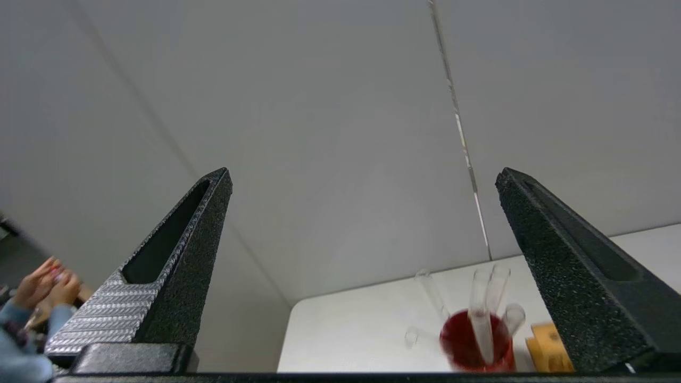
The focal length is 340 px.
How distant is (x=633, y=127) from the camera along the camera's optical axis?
1.448 feet

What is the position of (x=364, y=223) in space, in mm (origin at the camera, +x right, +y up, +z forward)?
(46, -58, 580)

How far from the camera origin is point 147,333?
0.222ft

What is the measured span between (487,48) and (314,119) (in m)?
0.23

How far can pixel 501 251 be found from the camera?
0.59 metres

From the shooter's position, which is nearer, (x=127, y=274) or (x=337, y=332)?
(x=127, y=274)

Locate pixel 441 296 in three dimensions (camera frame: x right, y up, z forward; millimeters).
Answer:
(177, -182, 583)

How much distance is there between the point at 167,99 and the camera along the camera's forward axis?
48.0 centimetres

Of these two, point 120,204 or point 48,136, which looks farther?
point 120,204

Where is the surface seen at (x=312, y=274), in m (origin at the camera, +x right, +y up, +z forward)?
(-0.049, -0.166, 0.666)

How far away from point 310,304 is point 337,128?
0.38m

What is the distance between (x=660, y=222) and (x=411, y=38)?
487 millimetres

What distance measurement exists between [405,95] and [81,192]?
0.57 meters

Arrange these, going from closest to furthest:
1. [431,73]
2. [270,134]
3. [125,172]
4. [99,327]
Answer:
1. [99,327]
2. [431,73]
3. [270,134]
4. [125,172]

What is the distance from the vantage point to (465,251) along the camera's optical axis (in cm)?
59.4

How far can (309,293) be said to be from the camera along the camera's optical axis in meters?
0.70

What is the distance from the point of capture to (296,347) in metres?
0.62

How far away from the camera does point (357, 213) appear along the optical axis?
1.866 ft

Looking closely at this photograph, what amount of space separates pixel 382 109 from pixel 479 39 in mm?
139

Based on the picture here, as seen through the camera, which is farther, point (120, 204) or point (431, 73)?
point (120, 204)

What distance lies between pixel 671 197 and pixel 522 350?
1.042 feet

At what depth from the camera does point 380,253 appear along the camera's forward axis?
61.5 centimetres

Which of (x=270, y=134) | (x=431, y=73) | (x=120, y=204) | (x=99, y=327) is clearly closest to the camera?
(x=99, y=327)
